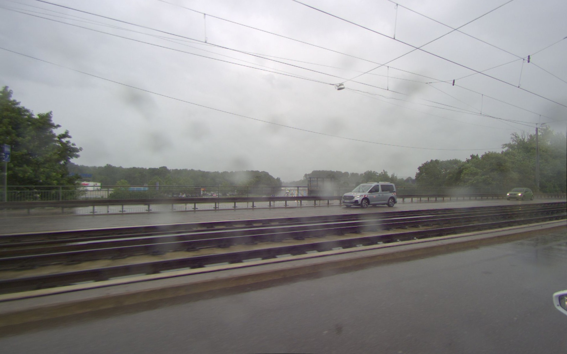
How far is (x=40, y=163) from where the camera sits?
752 inches

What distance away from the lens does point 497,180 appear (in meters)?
52.3

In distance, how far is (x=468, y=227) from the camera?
9.02 metres

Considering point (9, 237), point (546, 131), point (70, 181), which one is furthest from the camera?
point (546, 131)

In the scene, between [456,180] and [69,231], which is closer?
[69,231]

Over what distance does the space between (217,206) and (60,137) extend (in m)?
13.5

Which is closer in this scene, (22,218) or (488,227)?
(488,227)

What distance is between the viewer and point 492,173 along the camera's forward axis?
52.4m

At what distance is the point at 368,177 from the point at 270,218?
12.0 meters

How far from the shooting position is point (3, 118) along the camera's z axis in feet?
56.8

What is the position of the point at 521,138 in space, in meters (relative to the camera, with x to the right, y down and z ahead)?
(61.82, -10.16, 76.25)

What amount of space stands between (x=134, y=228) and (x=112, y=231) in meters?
0.56

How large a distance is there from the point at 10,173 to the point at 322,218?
66.5 feet

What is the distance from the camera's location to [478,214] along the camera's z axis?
1263 cm

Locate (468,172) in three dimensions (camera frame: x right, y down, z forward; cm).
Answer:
(3469, -122, 5506)

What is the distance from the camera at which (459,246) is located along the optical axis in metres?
7.00

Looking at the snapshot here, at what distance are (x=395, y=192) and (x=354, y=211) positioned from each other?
10311 mm

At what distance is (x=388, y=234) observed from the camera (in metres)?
7.43

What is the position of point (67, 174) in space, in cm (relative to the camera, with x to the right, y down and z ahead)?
(-1642, -32, 2192)

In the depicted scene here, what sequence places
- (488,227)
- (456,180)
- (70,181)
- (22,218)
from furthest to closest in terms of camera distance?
(456,180), (70,181), (22,218), (488,227)

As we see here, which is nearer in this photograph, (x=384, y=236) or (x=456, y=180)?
(x=384, y=236)

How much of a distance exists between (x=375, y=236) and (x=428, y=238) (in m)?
1.23

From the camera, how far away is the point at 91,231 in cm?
799
